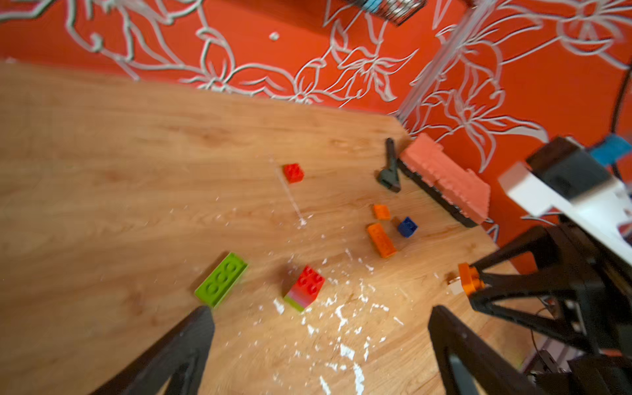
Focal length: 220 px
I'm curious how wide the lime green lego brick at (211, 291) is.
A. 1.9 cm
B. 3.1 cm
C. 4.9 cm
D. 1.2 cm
B

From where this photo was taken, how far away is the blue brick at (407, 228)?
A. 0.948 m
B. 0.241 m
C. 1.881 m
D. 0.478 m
D

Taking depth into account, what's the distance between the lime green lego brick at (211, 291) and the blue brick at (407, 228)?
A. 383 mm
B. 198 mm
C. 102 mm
A

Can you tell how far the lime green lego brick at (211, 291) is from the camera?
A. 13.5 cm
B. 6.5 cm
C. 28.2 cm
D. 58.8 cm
C

